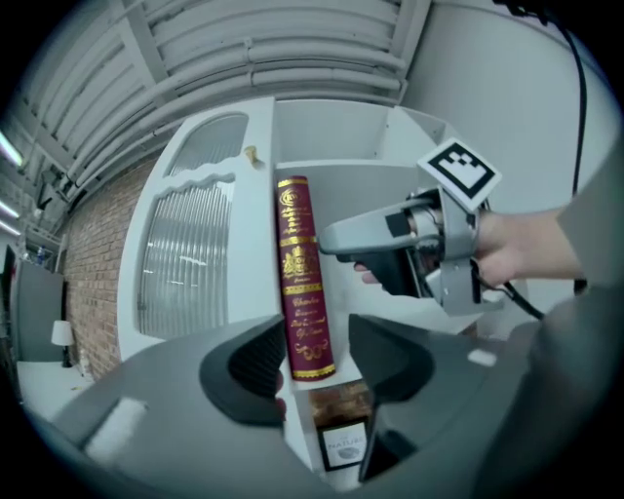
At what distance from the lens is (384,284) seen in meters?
0.171

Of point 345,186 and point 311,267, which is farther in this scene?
point 345,186

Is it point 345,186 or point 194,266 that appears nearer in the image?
point 194,266

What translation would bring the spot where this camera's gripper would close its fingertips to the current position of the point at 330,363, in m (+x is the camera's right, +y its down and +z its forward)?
(0.011, 0.083, 0.030)

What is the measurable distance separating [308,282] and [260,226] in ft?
0.299

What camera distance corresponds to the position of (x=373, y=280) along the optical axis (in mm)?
185

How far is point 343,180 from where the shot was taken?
0.284 meters

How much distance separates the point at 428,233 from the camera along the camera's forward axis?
0.334ft

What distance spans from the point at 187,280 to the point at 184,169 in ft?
0.744

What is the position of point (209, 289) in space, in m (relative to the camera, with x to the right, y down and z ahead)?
(-0.131, 0.058, 0.159)

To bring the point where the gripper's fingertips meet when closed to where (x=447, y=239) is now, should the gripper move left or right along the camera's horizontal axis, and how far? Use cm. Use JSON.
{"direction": "right", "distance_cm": 9.3}

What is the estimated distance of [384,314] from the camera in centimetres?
37.9

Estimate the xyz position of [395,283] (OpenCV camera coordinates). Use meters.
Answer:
(0.100, 0.048, 0.163)

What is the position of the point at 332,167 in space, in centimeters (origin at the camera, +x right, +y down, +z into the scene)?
(3.6, -13.8, 24.7)

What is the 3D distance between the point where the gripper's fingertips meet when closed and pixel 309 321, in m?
0.056

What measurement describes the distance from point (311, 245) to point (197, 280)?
15.8 cm

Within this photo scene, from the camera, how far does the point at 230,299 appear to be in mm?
149

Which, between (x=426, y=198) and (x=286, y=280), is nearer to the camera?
(x=426, y=198)

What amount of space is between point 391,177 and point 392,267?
0.229m

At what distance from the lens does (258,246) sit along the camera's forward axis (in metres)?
0.171

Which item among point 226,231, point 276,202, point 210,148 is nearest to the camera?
point 226,231

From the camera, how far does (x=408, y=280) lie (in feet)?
0.509

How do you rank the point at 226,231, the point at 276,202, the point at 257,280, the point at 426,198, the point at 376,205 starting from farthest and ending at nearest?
1. the point at 376,205
2. the point at 276,202
3. the point at 226,231
4. the point at 257,280
5. the point at 426,198

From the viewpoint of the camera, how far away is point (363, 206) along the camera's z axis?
1.275 feet

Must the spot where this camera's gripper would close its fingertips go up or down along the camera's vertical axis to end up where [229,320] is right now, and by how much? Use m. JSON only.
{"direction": "down", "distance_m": 0.033}

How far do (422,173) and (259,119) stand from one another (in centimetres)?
35.4

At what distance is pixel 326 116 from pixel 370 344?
58.4cm
